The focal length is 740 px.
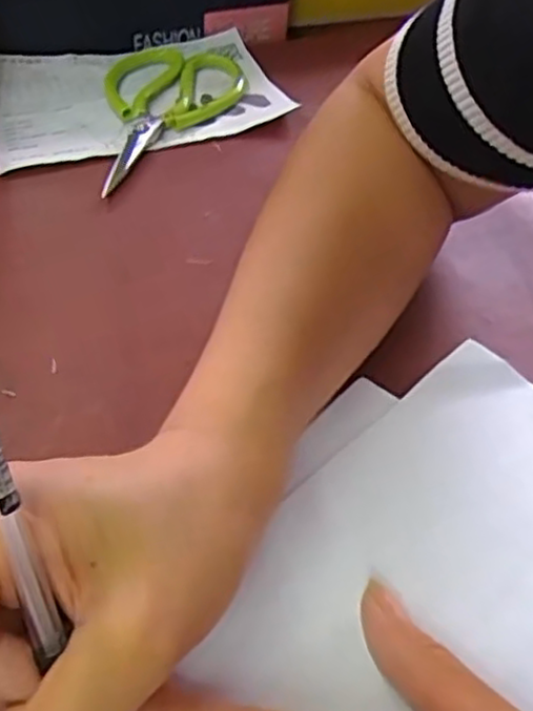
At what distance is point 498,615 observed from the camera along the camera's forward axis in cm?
27.4

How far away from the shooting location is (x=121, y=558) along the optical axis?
0.21 m

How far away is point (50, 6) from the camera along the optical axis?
53.6 centimetres

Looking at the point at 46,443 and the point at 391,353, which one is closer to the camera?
the point at 46,443

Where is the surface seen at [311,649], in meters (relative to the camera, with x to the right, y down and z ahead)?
(0.014, 0.098, 0.261)

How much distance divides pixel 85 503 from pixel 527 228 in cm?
31.3

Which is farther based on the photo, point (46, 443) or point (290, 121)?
point (290, 121)

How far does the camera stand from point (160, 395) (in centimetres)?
34.1

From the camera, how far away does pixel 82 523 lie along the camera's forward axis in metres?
0.21

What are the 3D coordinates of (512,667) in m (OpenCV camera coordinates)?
(0.079, 0.101, 0.265)

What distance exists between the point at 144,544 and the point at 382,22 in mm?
596

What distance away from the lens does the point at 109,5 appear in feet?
1.84

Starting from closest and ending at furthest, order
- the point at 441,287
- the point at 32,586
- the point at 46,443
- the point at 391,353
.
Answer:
1. the point at 32,586
2. the point at 46,443
3. the point at 391,353
4. the point at 441,287

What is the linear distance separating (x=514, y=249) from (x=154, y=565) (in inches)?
11.44

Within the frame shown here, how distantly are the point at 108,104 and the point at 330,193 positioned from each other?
25.8cm

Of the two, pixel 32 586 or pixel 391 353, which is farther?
pixel 391 353

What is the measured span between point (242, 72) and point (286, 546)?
0.39m

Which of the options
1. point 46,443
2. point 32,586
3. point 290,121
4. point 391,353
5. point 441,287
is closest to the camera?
point 32,586

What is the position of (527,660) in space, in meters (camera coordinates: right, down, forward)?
(0.084, 0.099, 0.266)

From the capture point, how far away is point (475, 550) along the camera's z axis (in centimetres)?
28.8

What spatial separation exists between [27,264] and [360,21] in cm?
42.4

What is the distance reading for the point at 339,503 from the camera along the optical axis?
30.1cm

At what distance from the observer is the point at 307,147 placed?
34.0 centimetres
